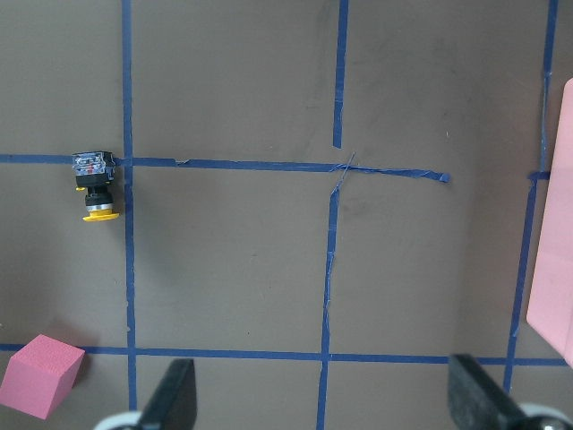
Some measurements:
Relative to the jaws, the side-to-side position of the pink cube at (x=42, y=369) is 28.9 centimetres left.
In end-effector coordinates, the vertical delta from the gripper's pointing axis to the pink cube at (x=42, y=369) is 14.4 centimetres down.
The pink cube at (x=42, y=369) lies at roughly 46.2 centimetres from the camera.
